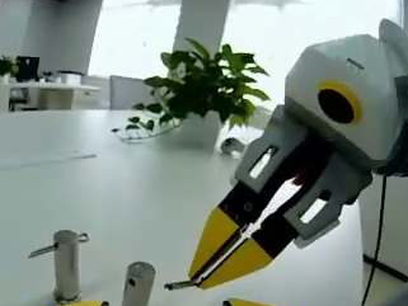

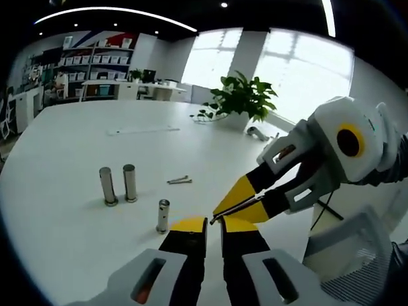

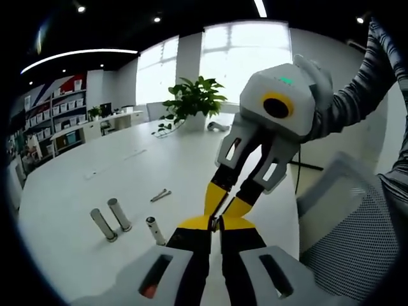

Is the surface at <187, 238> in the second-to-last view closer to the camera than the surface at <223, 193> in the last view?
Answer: yep
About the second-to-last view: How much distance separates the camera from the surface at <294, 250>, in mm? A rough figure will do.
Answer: 180
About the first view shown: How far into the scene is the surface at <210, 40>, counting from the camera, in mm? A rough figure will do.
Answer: 2875
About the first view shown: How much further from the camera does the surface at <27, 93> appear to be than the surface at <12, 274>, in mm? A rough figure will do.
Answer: 3375
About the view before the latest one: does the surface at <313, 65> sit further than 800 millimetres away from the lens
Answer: yep
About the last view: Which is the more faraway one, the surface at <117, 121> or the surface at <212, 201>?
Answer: surface at <117, 121>
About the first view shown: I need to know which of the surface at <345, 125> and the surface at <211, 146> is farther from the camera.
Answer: surface at <211, 146>
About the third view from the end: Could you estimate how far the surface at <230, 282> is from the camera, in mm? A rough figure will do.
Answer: 267
